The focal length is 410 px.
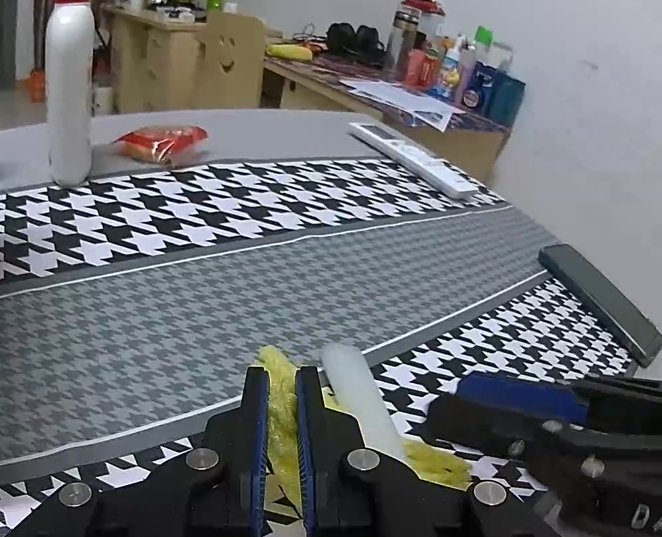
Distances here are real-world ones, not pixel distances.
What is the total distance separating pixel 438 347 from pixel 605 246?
1.002 metres

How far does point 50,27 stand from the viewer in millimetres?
200

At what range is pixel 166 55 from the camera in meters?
1.504

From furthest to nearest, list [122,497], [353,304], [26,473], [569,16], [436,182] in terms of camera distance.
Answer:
[569,16], [436,182], [353,304], [26,473], [122,497]

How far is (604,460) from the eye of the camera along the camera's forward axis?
87mm

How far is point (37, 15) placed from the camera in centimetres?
222.0

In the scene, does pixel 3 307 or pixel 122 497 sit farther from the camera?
pixel 3 307

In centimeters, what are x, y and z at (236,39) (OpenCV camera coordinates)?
(-24.3, -63.9, 99.2)

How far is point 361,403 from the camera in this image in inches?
6.85

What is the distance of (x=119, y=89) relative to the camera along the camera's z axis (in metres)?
2.179

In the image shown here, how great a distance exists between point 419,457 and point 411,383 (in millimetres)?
55

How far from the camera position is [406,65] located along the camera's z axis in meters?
1.112

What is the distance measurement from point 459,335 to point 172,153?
0.268 metres

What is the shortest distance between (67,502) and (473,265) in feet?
1.081

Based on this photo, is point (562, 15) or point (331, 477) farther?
point (562, 15)

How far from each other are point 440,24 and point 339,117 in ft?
2.834

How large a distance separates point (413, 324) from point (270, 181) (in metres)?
0.187

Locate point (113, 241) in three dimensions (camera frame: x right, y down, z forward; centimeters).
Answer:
(-13.9, -1.8, 23.9)

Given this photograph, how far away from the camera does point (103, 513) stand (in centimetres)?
5.9

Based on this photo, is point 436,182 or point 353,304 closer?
point 353,304

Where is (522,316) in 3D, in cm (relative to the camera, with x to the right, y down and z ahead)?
(15.1, 3.7, 29.6)

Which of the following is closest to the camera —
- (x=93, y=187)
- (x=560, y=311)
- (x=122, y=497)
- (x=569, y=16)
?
(x=122, y=497)

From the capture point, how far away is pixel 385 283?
0.914 ft
